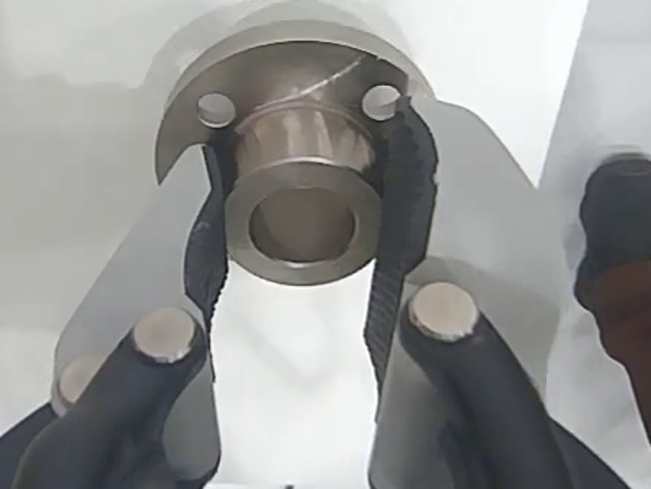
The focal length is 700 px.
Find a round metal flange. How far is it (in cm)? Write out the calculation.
Location: (296, 100)
Edges: (242, 265), (321, 22)
Apparent size = sqrt((321 - 242)^2 + (265 - 22)^2) = 256 px
True size ≈ 4.8 cm
Distance = focal length * true size / apparent size = 700 * 4.8 / 256 = 13.1 cm
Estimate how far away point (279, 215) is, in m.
0.132
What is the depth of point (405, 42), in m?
0.137
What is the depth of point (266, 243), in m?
0.135
